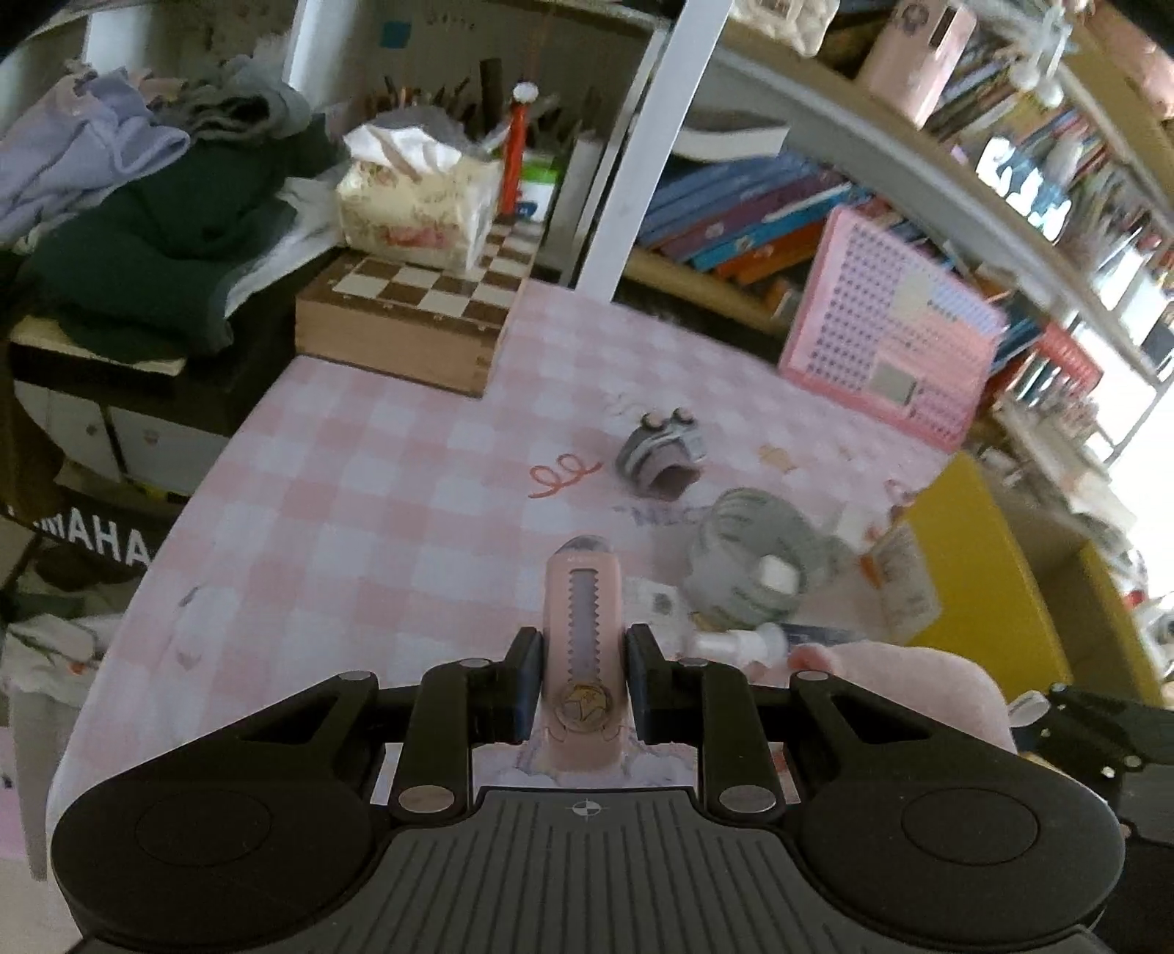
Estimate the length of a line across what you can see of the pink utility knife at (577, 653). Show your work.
True size: about 1.8 cm
Edge pixels: (547, 655), (621, 652)
Size in the image = sqrt((621 - 547)^2 + (655 - 652)^2) = 74 px
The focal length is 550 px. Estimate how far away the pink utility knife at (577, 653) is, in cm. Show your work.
Depth = focal length * true size / size in the image = 550 * 1.8 / 74 = 13.4 cm
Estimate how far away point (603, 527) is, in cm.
33.0
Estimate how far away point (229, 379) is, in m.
0.295
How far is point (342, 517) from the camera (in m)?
0.270
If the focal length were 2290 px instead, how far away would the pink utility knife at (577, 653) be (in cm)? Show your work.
Depth = focal length * true size / size in the image = 2290 * 1.8 / 74 = 55.7 cm
